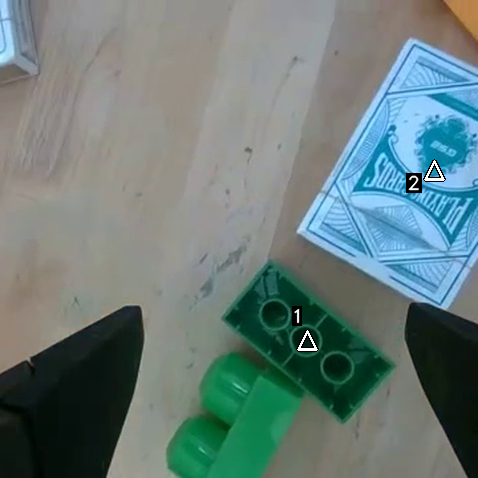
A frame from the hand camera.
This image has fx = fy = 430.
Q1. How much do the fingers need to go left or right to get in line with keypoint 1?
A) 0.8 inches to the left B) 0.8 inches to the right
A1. B

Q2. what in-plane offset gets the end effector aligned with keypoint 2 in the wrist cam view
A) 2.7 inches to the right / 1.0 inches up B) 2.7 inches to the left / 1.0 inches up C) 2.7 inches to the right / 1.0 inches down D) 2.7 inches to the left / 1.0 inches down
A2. A

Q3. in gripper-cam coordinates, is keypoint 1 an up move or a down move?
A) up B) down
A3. B

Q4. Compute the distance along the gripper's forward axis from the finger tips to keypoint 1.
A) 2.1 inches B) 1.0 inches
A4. A

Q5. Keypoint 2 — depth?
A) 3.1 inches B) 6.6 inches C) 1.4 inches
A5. B

